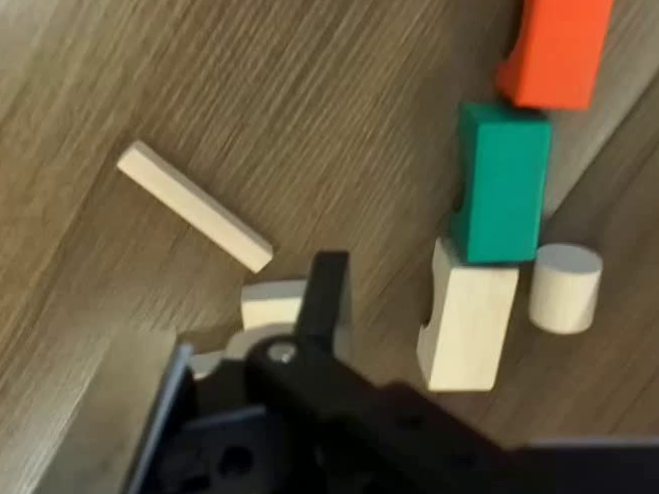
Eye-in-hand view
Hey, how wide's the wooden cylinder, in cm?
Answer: About 3.0 centimeters
